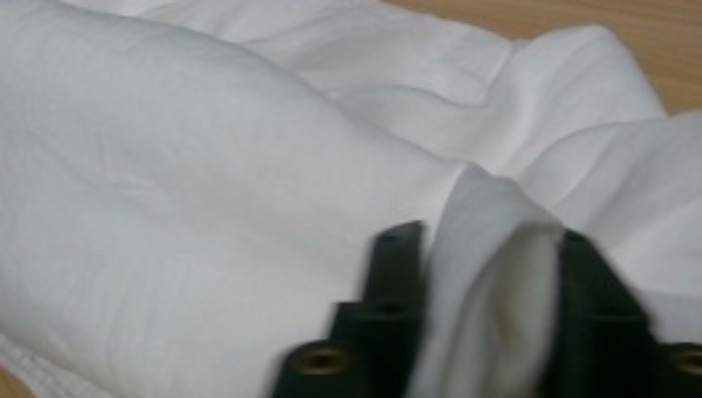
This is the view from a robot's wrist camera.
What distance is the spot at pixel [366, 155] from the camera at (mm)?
154 mm
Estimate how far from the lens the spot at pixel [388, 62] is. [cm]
27.2 cm
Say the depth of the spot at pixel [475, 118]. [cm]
22.0 cm
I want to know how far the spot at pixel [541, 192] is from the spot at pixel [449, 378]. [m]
0.111 m
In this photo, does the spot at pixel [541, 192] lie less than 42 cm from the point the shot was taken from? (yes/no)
yes
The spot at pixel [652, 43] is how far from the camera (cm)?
30.2 cm
